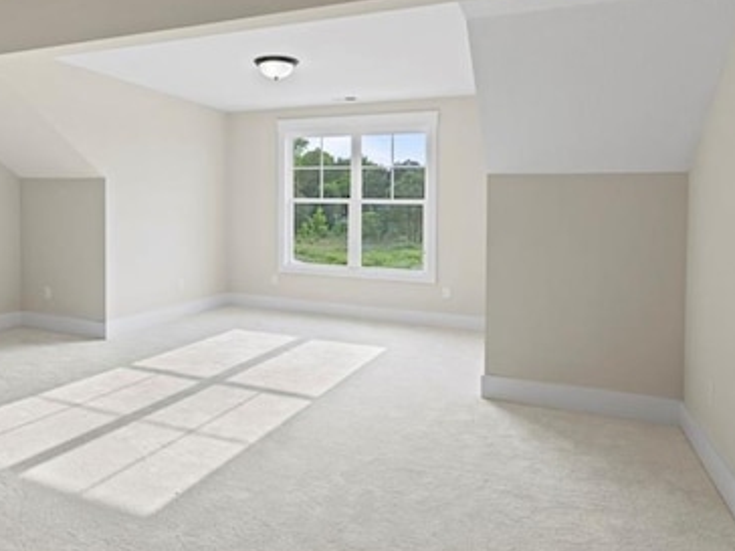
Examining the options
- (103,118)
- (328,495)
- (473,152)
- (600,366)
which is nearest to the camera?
(328,495)

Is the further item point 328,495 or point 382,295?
point 382,295

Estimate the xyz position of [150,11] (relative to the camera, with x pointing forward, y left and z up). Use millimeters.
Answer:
(3118, 1066, 1298)

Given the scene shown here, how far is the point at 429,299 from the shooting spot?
740 cm

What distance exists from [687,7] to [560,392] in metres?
2.38

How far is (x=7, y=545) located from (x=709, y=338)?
11.2ft

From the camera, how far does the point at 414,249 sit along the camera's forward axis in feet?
24.8

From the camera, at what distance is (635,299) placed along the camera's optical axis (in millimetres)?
4360

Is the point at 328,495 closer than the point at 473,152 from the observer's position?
Yes

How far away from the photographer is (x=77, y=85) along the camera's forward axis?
17.9ft

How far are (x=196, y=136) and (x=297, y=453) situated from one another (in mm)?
4967

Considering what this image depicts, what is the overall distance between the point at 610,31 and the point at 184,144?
499 cm

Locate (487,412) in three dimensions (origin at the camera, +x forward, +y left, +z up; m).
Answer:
(4.37, -0.75, -0.88)

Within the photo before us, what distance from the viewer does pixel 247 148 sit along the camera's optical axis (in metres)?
8.05

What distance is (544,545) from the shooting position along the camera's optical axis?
271 cm

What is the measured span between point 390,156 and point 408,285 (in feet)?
4.85

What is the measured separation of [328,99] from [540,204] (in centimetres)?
337

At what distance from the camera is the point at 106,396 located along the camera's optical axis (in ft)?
14.2

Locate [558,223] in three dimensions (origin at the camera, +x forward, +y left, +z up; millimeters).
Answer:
(4494, -1215, 342)

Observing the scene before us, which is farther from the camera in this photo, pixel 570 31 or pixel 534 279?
pixel 534 279

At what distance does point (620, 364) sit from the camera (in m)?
4.40

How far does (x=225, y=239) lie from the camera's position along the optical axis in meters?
8.21

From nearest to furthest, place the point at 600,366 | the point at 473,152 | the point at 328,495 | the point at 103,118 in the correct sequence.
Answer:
the point at 328,495 → the point at 600,366 → the point at 103,118 → the point at 473,152
